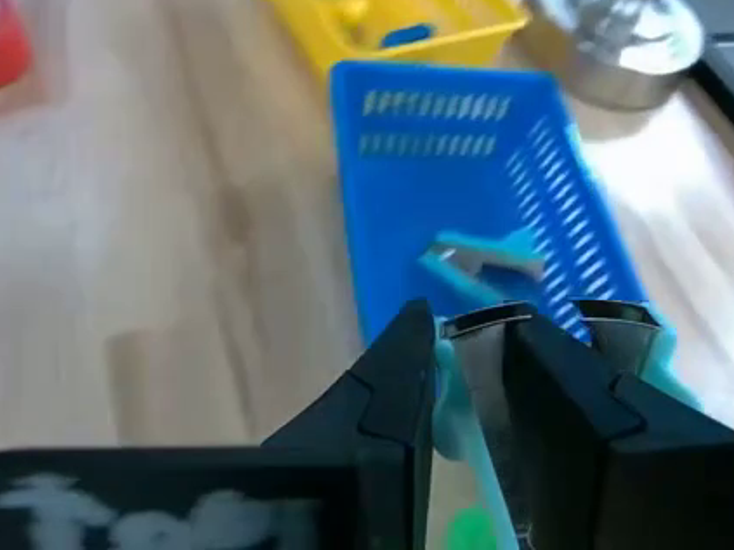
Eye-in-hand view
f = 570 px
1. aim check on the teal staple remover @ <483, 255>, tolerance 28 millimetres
no
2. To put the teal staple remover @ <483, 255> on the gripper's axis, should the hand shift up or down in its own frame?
down
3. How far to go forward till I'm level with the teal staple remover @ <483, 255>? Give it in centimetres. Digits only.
15.2
